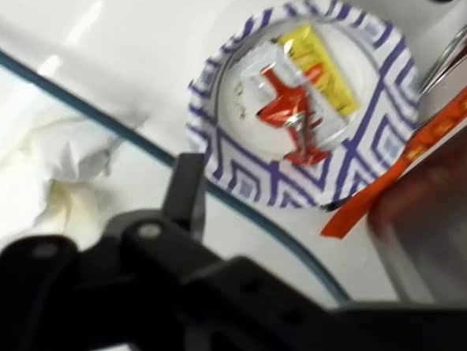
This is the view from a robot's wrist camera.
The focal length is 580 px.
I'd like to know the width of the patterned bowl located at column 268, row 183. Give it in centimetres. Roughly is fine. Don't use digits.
Fifteen centimetres
